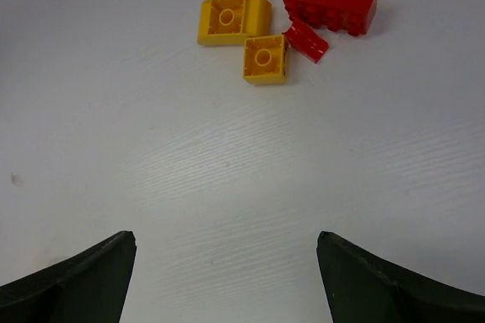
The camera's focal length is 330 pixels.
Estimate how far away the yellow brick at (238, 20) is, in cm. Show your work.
Actual span ≈ 5.8 cm
Endpoints: (200, 20), (270, 20)
Span in pixels = 270 - 200 = 70 px
Distance = focal length * actual span / span in pixels = 330 * 5.8 / 70 = 27.3 cm
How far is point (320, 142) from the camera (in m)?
0.262
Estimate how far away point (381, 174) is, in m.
0.246
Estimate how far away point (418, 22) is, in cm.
23.4
